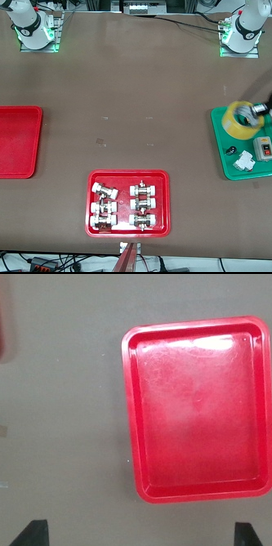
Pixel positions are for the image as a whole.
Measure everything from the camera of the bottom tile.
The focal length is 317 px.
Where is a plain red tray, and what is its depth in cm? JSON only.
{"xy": [200, 409], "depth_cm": 60.6}
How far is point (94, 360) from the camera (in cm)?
60.1
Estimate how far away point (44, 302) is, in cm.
58.9
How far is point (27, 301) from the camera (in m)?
0.590
